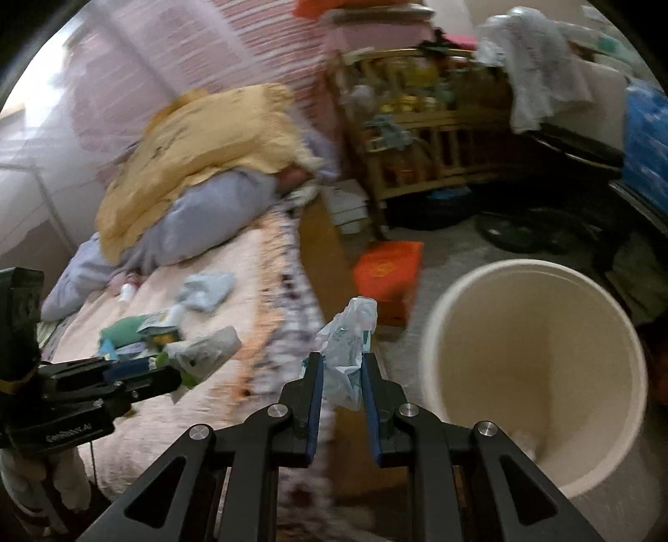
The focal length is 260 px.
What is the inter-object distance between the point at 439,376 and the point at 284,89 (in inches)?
30.95

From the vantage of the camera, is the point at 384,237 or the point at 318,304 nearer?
the point at 318,304

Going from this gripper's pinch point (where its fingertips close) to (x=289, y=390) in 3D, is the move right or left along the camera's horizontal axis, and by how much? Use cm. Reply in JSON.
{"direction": "left", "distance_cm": 1.9}

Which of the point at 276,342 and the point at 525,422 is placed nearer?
the point at 276,342

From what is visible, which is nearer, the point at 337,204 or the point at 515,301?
the point at 515,301

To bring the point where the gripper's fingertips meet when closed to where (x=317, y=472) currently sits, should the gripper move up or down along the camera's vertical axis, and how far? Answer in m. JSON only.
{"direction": "down", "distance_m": 0.097}

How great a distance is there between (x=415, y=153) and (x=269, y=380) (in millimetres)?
1004

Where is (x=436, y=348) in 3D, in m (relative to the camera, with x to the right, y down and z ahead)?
(0.092, 0.048, 0.218)

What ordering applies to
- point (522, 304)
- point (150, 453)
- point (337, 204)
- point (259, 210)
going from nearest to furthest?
point (150, 453) → point (522, 304) → point (259, 210) → point (337, 204)

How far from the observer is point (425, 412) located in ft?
0.249

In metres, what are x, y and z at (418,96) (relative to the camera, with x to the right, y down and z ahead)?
(0.313, -0.752, 0.723)

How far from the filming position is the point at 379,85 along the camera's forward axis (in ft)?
2.294

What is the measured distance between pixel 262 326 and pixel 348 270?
132 millimetres

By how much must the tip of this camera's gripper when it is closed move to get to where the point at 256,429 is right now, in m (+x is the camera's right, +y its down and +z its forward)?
(-0.026, 0.006, -0.059)

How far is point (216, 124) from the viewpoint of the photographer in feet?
1.408

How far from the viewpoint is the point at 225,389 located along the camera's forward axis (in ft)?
0.758

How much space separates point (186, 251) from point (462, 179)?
108.6 cm

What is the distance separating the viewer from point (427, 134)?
83.7 centimetres

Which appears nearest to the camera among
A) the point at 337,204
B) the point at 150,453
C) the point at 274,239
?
the point at 150,453

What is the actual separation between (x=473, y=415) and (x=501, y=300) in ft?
0.619

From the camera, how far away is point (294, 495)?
0.157m

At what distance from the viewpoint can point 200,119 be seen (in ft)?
1.435

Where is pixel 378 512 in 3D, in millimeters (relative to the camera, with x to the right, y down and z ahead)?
(32, 164, 140)

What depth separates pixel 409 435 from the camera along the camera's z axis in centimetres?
7.1

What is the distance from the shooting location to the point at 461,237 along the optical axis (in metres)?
1.023

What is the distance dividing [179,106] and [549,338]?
38.31 inches

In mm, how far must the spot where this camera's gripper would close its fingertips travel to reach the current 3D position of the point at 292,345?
118
